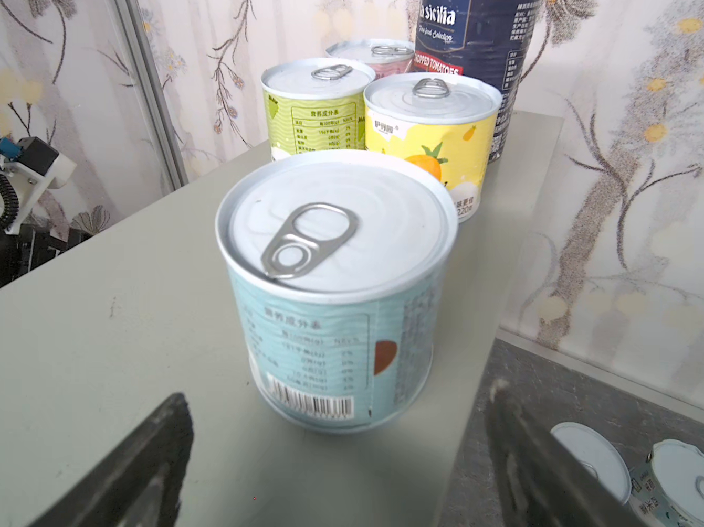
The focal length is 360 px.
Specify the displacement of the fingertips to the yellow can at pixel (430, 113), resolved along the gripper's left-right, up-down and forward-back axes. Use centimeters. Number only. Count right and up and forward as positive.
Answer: 5.0, 4.7, 12.5
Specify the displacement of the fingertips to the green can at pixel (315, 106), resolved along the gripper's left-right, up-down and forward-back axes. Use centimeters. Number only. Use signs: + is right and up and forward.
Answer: -1.0, 4.5, 14.8
